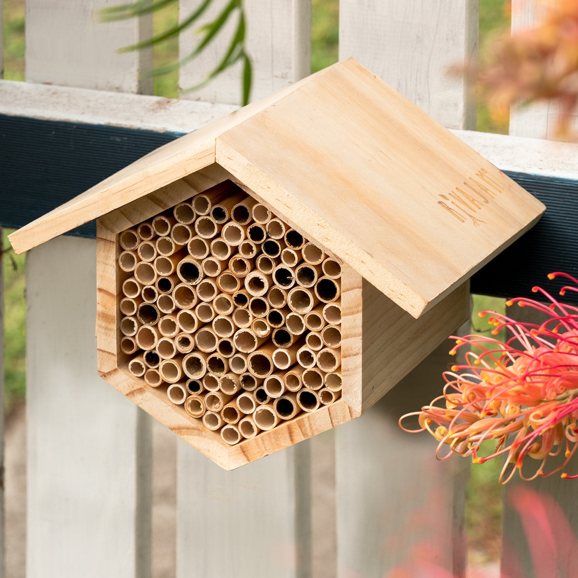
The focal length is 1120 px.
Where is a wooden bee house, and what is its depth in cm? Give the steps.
Position in the image: (289, 261)
Edge pixels: (98, 350), (491, 164)
Size in pixels = sqrt((491 - 98)^2 + (350 - 164)^2) = 435 px
Physical size ≈ 19.5 cm
Distance = focal length * physical size / size in pixels = 1120 * 19.5 / 435 = 50.2 cm
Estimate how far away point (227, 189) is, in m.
0.504
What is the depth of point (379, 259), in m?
0.444
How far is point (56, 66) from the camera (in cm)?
67.0
